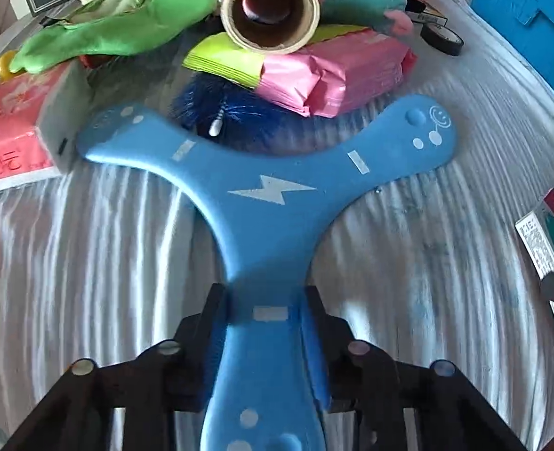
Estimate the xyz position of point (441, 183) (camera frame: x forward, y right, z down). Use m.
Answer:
(0.167, 0.109, -0.027)

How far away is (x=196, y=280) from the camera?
0.436 feet

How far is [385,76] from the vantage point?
166mm

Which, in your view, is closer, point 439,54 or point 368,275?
point 368,275

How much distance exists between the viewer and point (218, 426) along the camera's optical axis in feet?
0.315

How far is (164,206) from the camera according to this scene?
14.8cm

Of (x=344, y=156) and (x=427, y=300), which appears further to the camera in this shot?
(x=344, y=156)

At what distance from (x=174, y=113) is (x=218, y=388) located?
6.35 inches

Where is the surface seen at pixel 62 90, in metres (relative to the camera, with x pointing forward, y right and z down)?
(0.137, -0.141, -0.089)

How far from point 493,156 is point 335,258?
17.3 cm

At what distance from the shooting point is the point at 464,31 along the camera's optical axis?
0.994 feet

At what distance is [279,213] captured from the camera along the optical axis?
0.143 m

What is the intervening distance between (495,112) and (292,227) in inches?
9.99

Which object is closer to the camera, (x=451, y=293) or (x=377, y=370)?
(x=377, y=370)

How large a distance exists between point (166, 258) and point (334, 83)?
0.406 ft

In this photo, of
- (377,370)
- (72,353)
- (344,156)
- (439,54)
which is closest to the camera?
(377,370)

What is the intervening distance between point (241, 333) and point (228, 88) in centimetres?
13.2

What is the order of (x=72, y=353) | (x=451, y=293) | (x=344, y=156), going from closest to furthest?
(x=72, y=353) → (x=451, y=293) → (x=344, y=156)

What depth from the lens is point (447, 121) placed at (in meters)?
0.173

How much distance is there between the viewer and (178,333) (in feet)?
0.283

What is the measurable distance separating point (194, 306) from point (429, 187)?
15.4 cm

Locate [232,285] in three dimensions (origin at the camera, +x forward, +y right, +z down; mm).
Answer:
(125, -20, 27)

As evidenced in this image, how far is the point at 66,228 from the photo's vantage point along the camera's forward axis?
13.8 cm
